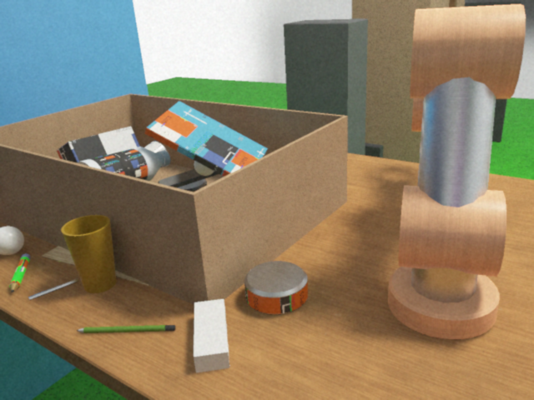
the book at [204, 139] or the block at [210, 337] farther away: The book
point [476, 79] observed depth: 50.6 cm
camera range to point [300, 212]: 78.3 cm
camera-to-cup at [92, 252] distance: 65.5 cm
